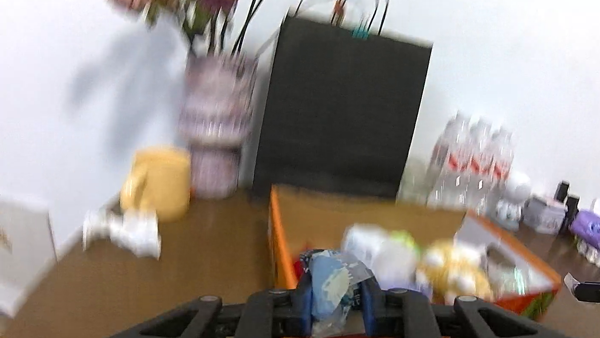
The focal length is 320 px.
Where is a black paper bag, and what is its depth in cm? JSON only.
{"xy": [340, 110], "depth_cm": 50.3}
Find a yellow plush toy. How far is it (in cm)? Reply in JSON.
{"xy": [458, 267], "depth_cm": 34.9}
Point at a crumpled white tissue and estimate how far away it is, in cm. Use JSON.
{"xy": [124, 233], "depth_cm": 32.7}
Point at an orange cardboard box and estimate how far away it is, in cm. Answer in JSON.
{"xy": [280, 237], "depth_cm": 29.6}
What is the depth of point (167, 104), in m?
0.55
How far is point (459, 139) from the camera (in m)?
0.63
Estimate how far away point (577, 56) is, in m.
0.63
